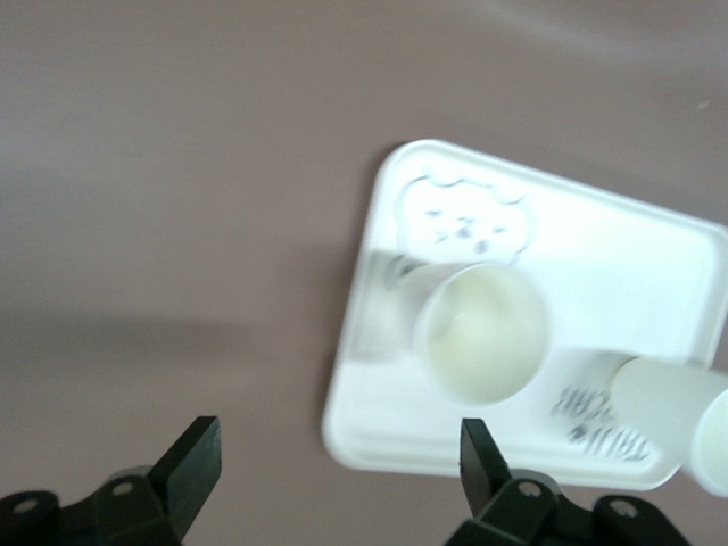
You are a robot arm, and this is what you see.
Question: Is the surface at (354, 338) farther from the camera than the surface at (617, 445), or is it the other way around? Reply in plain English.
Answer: It's the surface at (617, 445).

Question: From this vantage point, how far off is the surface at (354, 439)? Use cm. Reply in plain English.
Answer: The camera is 29.1 cm from the surface at (354, 439).

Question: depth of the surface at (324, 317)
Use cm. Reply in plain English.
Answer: I'd estimate 28.7 cm.

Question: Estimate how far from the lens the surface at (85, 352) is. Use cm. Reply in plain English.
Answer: 25.5 cm.

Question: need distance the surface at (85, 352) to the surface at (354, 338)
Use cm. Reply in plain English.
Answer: About 15.9 cm.

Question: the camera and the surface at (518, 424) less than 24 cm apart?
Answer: nope

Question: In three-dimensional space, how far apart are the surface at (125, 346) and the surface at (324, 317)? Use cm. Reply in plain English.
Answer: About 12.0 cm, straight-line.

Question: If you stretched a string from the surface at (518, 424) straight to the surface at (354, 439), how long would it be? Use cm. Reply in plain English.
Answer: Best guess: 12.9 cm.

